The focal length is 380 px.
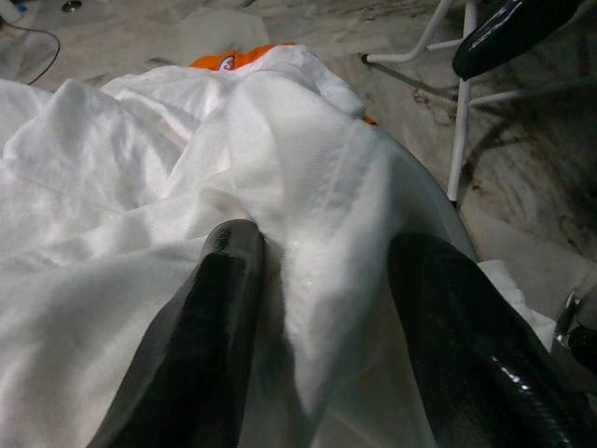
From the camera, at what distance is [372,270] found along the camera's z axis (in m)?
0.076

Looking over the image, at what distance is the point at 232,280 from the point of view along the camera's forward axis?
2.60 inches

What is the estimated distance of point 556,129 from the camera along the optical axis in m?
0.934

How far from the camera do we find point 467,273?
0.234 ft

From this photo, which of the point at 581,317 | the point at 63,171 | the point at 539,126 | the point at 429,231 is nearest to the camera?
the point at 429,231

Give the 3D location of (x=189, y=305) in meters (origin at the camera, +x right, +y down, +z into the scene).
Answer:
(-0.018, 0.014, 0.062)

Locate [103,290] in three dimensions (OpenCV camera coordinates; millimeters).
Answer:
(-45, 16, 86)

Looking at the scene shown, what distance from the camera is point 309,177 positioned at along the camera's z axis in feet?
0.273

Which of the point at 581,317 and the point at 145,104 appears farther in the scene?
the point at 581,317

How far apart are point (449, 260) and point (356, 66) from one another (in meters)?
1.139

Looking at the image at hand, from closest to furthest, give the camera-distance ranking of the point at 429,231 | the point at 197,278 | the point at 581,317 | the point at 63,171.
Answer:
the point at 197,278, the point at 429,231, the point at 63,171, the point at 581,317

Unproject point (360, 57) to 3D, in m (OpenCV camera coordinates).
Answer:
(0.182, -0.498, 1.123)

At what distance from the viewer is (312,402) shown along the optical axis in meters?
0.070

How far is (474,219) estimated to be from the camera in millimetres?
845

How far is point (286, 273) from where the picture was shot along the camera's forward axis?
8.1cm

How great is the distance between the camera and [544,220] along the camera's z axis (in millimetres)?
834

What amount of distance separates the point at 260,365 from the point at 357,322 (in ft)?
0.069

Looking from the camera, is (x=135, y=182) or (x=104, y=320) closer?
(x=104, y=320)

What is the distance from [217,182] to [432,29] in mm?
957

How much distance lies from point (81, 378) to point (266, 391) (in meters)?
0.038

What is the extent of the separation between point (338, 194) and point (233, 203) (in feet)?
0.104

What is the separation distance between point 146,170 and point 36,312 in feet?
0.263

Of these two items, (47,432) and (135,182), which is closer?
(47,432)
